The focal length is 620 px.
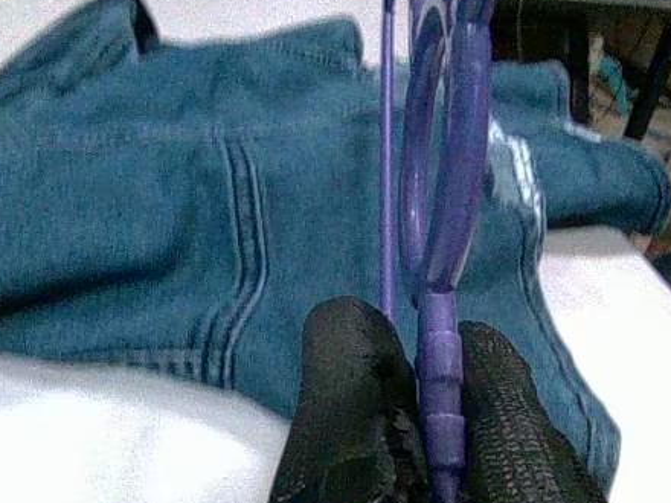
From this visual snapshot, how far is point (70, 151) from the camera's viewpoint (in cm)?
23.4

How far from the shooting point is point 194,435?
17.6 centimetres

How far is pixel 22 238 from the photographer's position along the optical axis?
0.672ft

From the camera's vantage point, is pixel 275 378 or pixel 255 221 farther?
pixel 255 221

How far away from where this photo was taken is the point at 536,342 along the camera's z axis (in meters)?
0.209

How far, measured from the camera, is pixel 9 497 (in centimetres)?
15.6

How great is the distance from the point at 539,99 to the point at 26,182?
0.308 metres

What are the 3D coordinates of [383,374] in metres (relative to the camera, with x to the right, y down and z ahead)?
(0.005, 0.014, 0.069)

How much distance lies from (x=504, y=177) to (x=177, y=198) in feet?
0.460

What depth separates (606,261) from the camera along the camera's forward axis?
279 millimetres

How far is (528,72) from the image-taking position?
408mm

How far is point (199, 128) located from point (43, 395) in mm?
126

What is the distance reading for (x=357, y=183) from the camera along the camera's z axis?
25.7 centimetres

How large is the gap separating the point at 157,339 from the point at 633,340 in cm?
17.9

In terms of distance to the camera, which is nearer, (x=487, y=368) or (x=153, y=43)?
(x=487, y=368)

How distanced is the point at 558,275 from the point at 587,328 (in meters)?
0.033

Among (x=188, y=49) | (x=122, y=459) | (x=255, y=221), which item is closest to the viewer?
(x=122, y=459)

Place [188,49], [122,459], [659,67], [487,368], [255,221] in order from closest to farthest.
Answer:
[487,368]
[122,459]
[255,221]
[188,49]
[659,67]

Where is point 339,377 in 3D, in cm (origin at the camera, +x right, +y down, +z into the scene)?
(0.0, 1.4, 6.8)

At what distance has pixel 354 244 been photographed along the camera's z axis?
0.770ft

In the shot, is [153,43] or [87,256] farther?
[153,43]

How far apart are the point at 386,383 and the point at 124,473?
12.2cm

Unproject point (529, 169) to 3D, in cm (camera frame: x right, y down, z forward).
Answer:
(9.0, -3.7, 28.3)
